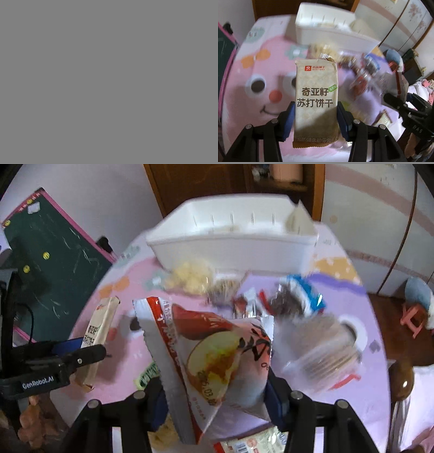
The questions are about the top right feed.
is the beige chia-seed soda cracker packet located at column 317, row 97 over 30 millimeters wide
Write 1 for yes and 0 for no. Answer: 1
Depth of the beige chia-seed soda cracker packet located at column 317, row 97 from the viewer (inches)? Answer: 4.5 inches
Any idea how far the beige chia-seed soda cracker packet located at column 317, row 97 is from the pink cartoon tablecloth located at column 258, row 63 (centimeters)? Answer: 22.1 centimeters
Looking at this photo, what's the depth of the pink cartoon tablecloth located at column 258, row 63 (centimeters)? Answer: 23.4 centimeters
